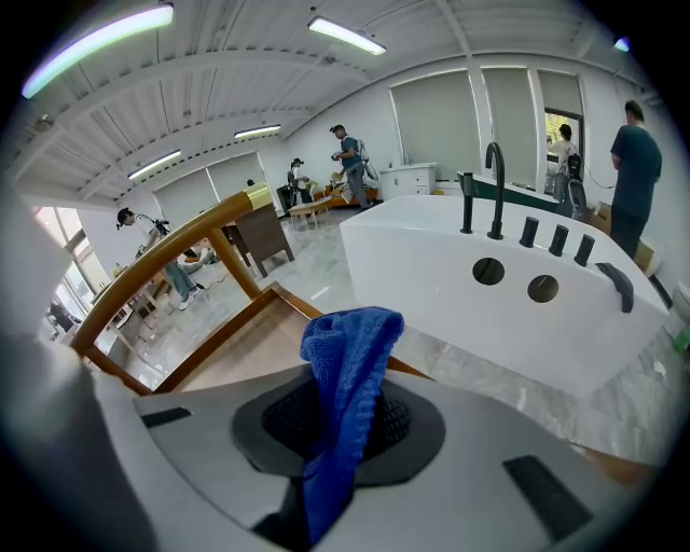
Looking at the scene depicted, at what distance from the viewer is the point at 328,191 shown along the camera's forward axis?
4237 millimetres

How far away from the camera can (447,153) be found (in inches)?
87.10

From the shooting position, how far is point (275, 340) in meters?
0.160

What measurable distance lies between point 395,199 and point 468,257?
798 mm

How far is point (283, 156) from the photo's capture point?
439.5 cm

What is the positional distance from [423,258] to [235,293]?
1.974 m

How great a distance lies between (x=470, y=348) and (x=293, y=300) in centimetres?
87.8

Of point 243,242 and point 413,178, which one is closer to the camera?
point 243,242

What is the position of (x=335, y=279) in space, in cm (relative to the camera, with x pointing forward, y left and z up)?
(147.4, 5.1, 5.0)

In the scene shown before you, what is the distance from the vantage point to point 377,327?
78 millimetres

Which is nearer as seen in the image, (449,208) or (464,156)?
(449,208)

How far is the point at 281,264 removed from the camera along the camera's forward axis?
6.683 feet

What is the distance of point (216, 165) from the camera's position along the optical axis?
3274 millimetres

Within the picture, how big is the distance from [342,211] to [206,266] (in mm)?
3424

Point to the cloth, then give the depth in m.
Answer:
[345,368], 0.074 m

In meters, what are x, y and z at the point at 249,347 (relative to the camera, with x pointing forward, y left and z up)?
(0.161, 0.102, -0.069)

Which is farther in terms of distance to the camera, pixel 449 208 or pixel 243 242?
pixel 243 242

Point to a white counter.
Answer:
[496,281]

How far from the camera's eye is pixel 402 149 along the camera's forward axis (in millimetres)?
2631
